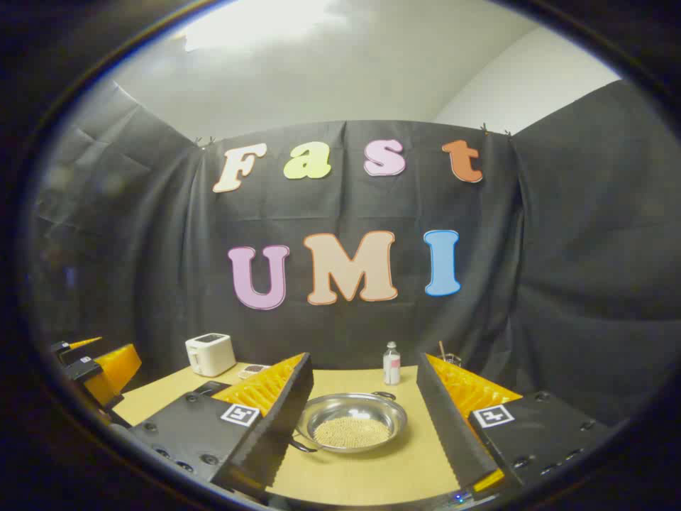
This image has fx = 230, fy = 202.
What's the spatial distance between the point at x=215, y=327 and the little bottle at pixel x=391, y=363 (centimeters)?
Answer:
82.3 centimeters
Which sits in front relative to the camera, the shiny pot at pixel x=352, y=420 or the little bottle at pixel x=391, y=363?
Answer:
The shiny pot
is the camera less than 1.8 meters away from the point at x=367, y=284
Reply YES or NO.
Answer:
YES
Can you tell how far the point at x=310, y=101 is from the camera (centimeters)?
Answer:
150.1 centimeters
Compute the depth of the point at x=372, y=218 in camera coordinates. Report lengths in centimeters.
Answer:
93.9 centimeters
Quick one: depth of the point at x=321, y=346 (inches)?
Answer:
35.7 inches
